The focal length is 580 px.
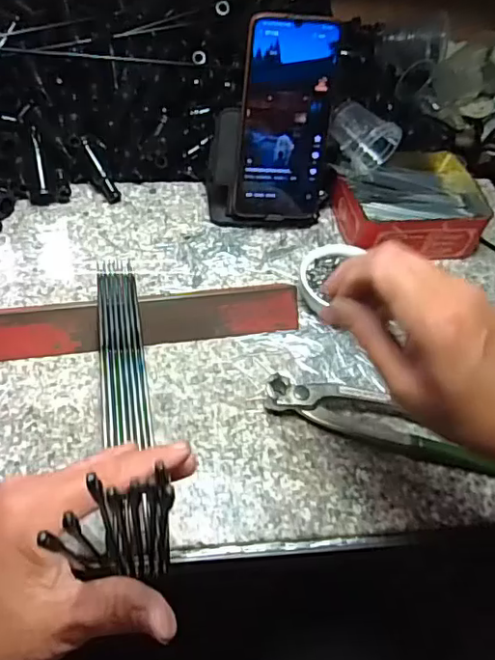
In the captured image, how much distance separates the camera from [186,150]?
56.4 centimetres

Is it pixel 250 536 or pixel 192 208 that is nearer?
pixel 250 536

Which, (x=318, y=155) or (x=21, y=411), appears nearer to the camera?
(x=21, y=411)

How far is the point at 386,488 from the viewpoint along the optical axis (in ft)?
1.333

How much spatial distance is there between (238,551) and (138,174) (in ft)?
1.188

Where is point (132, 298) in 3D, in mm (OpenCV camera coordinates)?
(-88, -25, 434)

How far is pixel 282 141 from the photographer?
0.502 m

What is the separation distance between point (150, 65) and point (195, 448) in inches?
14.35

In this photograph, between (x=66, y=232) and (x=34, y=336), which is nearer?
(x=34, y=336)

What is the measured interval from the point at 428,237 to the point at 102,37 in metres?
0.363

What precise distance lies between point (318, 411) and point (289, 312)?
0.091 metres

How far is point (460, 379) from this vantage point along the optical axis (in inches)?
10.85

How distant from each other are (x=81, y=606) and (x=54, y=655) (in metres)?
0.024

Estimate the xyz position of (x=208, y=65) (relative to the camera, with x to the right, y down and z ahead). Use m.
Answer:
(-0.039, -0.265, 0.557)

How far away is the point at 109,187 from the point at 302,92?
0.200 meters

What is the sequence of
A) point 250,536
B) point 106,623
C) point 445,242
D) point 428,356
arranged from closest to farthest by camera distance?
point 106,623 → point 428,356 → point 250,536 → point 445,242

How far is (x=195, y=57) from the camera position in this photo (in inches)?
21.92

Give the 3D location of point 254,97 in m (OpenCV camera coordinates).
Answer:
(0.005, -0.198, 0.480)

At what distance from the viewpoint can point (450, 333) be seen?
27.3cm

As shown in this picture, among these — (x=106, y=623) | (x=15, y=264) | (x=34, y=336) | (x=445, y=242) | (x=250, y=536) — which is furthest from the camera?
(x=445, y=242)

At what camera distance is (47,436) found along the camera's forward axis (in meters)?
0.393

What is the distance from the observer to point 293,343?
1.541 feet

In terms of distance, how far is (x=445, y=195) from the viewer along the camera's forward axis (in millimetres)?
582
